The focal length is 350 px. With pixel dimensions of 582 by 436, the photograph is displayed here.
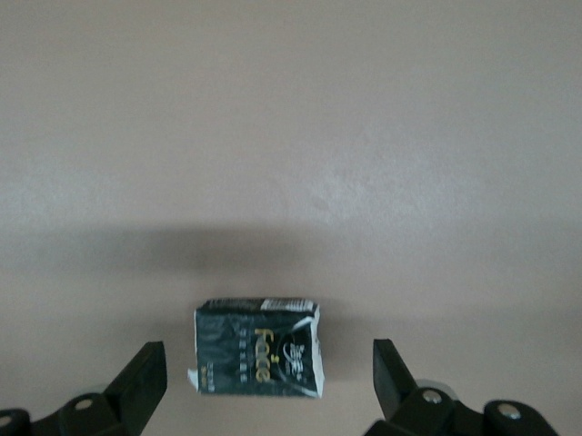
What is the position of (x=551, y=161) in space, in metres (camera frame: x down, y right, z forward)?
(-0.038, 0.166, 0.225)

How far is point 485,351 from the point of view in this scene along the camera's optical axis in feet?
0.745

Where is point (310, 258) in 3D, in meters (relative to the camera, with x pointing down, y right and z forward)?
(0.025, 0.011, 0.227)

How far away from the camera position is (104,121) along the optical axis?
227 mm

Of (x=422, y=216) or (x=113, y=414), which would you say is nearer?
(x=113, y=414)

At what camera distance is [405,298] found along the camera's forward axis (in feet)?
0.744

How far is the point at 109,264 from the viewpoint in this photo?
0.748 feet

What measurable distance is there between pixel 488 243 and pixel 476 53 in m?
0.123

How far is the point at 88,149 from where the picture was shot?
0.227m

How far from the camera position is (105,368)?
22.9cm

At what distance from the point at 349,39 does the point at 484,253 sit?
0.535ft

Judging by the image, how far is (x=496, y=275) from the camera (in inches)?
8.90

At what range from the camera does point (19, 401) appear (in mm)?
230

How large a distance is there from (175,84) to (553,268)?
10.68 inches

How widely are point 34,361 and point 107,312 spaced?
59 millimetres

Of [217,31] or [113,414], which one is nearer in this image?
[113,414]

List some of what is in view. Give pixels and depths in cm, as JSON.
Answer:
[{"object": "packet", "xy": [256, 359], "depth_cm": 19.9}]
